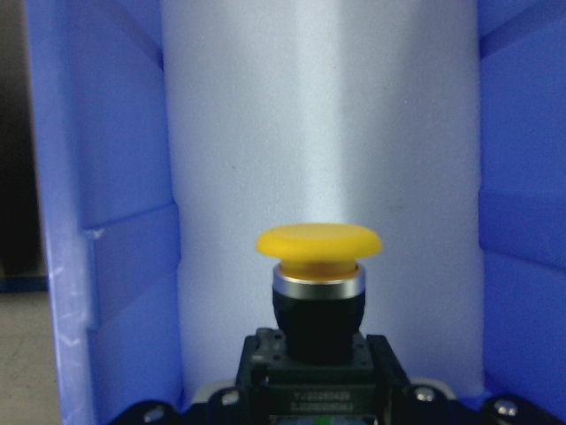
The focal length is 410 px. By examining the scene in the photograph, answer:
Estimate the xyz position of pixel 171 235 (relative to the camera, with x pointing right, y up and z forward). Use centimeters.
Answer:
(-5.9, -1.2, 21.5)

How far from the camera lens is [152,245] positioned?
0.185 metres

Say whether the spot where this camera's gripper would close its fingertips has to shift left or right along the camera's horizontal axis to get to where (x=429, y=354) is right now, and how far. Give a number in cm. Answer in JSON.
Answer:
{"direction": "right", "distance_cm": 7.4}

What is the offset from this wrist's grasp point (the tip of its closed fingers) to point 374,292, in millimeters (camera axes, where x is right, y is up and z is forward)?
(41, 11, 81)

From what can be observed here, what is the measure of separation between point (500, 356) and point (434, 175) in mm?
107

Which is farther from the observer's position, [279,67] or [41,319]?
[41,319]

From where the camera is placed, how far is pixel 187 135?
0.753 feet

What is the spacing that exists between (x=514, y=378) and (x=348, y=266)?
0.484 ft

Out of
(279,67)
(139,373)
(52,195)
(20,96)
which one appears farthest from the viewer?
(20,96)

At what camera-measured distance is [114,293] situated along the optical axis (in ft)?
0.466

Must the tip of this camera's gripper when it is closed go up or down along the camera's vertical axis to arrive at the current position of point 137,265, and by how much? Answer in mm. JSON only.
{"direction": "up", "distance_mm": 37}

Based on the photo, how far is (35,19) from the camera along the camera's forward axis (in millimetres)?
116

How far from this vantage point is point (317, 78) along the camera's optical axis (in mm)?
231

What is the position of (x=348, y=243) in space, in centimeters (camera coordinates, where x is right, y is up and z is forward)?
(2.1, -1.0, 13.3)

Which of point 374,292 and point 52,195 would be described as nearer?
point 52,195

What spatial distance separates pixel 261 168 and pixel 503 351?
0.547ft

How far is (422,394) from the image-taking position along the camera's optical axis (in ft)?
0.365

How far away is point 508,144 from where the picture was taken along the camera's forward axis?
21.0 centimetres

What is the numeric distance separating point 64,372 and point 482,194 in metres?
0.218

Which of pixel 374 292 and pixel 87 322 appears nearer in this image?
pixel 87 322

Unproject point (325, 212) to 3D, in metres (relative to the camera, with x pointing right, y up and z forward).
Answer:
(0.024, 0.000, 0.237)

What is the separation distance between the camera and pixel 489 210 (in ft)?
0.747

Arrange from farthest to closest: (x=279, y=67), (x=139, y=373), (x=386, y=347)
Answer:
1. (x=279, y=67)
2. (x=139, y=373)
3. (x=386, y=347)

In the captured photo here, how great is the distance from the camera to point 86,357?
0.124 meters

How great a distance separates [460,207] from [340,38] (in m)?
0.118

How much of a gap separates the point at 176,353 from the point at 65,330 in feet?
0.366

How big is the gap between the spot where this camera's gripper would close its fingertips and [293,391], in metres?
0.042
